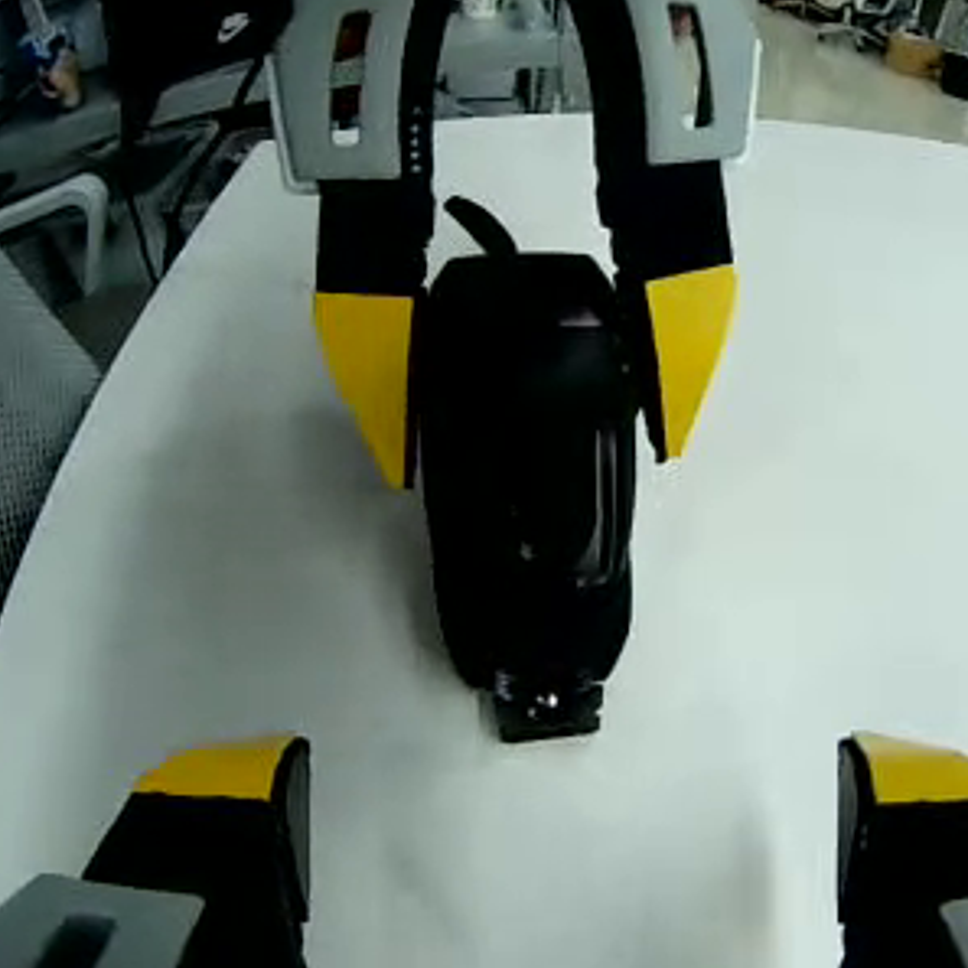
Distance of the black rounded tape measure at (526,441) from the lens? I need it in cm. 12.7 cm
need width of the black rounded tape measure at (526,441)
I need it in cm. 4.3 cm
